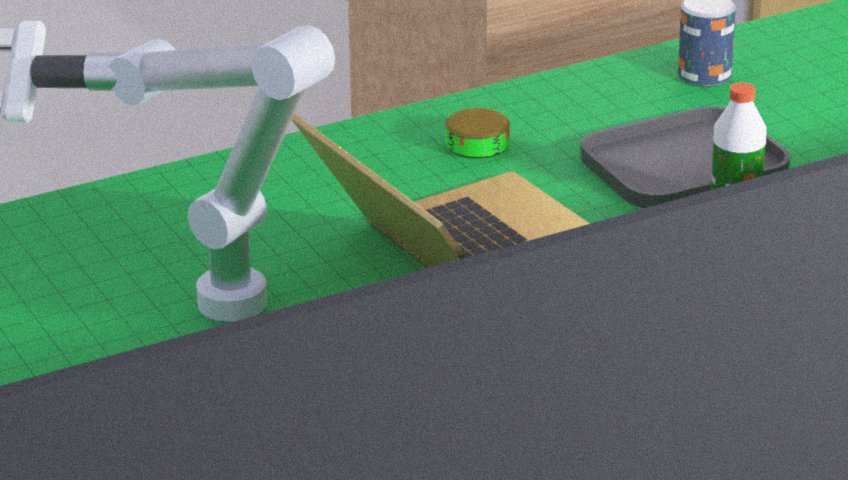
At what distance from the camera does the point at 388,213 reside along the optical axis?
2828 millimetres

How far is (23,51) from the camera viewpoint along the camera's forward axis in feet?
9.73

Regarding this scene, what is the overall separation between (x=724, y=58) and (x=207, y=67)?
0.87 meters

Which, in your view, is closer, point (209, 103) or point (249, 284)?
point (249, 284)

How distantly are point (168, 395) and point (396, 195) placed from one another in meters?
0.44

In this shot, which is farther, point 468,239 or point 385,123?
point 385,123

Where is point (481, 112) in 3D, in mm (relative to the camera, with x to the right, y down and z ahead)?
(75, -167, 3192)

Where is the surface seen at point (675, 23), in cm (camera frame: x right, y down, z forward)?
(45.1, -38.8, 435.6)

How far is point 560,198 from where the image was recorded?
3.06 meters

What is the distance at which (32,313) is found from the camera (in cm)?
282.7

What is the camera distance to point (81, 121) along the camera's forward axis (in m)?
4.93

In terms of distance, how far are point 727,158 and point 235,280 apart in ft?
2.04

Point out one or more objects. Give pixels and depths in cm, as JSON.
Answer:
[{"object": "can", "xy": [477, 133], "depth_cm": 313.9}, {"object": "tray", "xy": [663, 156], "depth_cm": 314.8}]

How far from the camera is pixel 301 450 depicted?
248.8 cm

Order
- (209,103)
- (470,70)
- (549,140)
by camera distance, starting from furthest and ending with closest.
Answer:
1. (209,103)
2. (470,70)
3. (549,140)

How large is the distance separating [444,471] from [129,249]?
22.61 inches

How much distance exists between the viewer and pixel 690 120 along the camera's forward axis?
3.23m

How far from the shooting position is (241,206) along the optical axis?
8.975 feet
